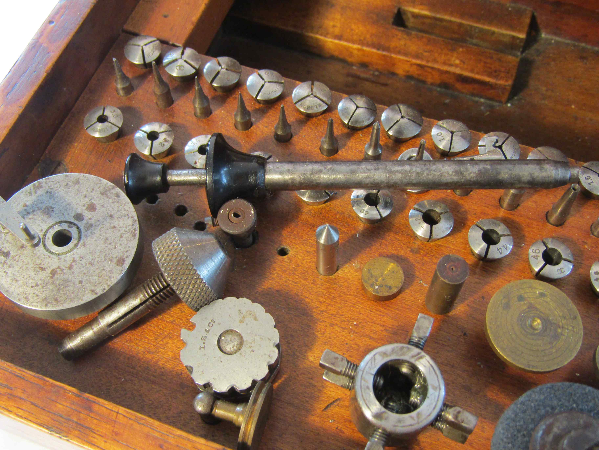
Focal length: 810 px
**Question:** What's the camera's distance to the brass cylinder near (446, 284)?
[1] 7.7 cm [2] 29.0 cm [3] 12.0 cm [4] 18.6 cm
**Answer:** 4

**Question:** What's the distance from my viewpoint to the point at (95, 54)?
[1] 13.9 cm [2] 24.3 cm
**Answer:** 2

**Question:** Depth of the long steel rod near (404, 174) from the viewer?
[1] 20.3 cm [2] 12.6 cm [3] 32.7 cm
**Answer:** 1

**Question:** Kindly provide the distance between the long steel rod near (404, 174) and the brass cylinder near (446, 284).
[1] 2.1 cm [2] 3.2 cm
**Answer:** 2

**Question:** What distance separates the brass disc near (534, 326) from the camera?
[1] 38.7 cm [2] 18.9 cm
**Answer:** 2

